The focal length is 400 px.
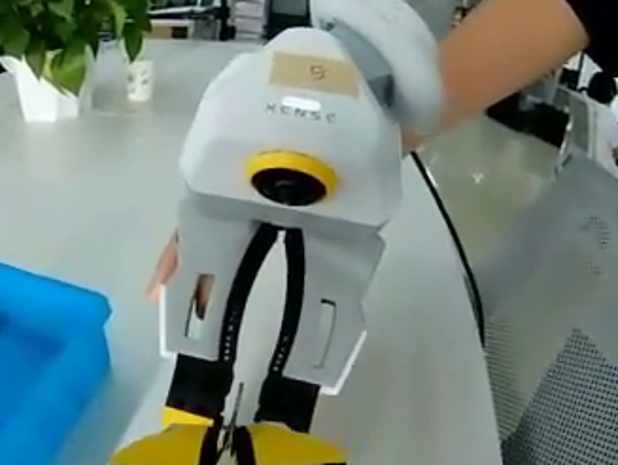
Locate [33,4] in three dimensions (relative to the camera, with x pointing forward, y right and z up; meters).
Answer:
(0.386, -0.358, 0.327)

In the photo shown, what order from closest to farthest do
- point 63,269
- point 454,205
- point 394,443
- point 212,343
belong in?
point 212,343 → point 394,443 → point 63,269 → point 454,205

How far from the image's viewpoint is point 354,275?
15.7 cm

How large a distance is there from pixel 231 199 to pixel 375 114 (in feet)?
0.209

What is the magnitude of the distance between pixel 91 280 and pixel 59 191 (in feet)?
0.540

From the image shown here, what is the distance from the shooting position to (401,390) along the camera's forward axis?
24.2 centimetres

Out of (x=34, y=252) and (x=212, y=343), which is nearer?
(x=212, y=343)

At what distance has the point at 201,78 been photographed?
891 mm

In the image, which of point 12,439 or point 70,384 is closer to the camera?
point 12,439

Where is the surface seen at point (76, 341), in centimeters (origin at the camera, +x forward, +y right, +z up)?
(16.9, -11.4, -5.5)

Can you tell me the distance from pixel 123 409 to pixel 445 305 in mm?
256

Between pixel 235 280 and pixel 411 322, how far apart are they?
0.188 metres

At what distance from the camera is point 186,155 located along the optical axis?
0.121m

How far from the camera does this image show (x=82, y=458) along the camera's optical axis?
15.8 centimetres

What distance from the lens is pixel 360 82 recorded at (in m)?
0.108

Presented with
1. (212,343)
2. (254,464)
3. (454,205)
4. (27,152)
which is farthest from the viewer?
(454,205)

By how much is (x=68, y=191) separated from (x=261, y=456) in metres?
0.392

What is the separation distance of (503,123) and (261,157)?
5.437 m

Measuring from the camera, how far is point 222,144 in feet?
0.349

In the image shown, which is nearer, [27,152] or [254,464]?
[254,464]

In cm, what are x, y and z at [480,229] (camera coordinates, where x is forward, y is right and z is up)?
(226.4, 105.1, 2.3)

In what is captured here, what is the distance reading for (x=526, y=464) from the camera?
21.2 cm

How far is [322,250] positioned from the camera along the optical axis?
0.158 m
